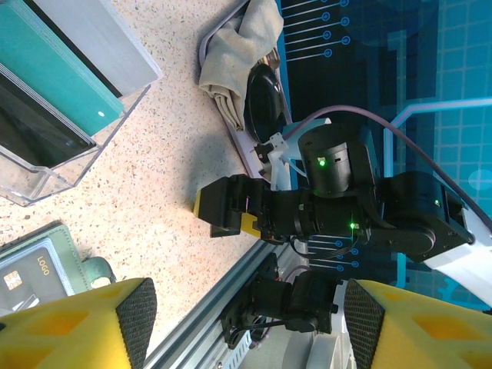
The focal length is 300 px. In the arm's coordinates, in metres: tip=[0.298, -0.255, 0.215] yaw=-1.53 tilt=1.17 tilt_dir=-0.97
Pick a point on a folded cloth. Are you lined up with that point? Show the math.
Folded cloth: at (234, 65)
Going straight down, the gripper lands: left of the image
Offset right in the image ~ 0.256 m
Offset up in the image ~ 0.204 m
Image right, in the arm's axes = (cos(yaw), sin(yaw)) = (cos(-1.53), sin(-1.53)) = (0.041, -0.999)
Image up, in the arm's axes = (-sin(yaw), cos(yaw)) = (0.999, 0.041)
Move = offset right * image right + offset up * image up = 0.256 * (0.041, -0.999) + 0.204 * (0.999, 0.041) = (0.214, -0.247) m
Goal = tip + move = (0.298, -0.255) + (0.214, -0.247) = (0.512, -0.502) m
Length of the move = sqrt(0.214**2 + (-0.247)**2) = 0.327 m
Lined up (within 0.02 m)? 0.327 >= 0.02, so no
